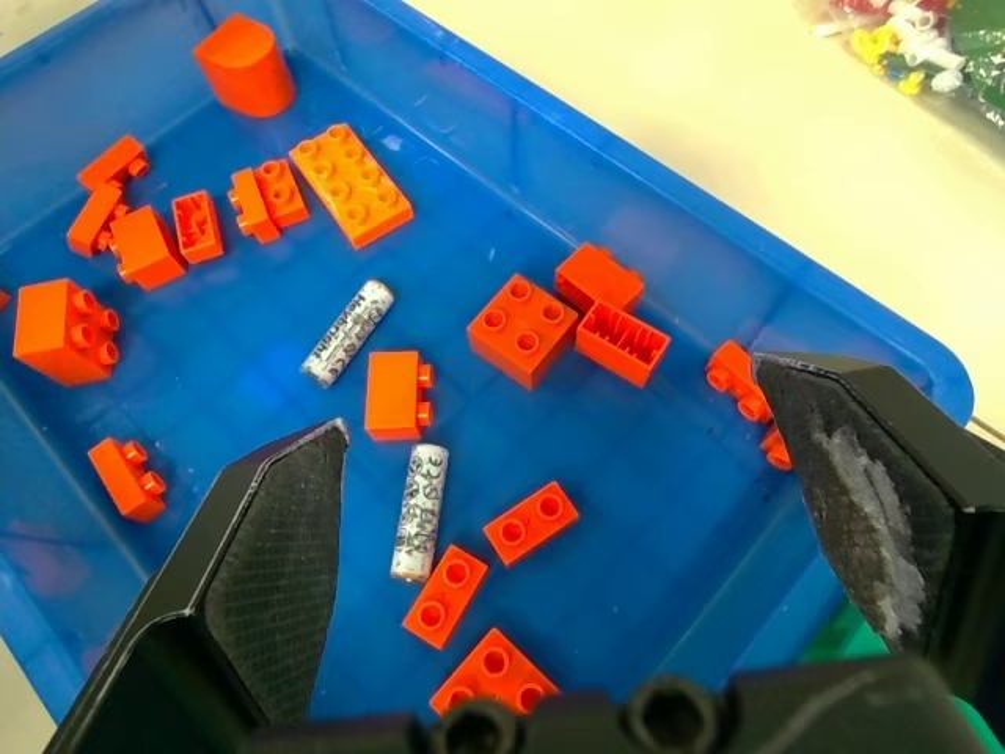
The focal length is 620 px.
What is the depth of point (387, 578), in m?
0.214
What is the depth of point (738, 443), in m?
0.235
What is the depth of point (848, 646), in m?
0.155
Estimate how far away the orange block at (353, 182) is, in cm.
27.2
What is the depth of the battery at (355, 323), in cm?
24.8
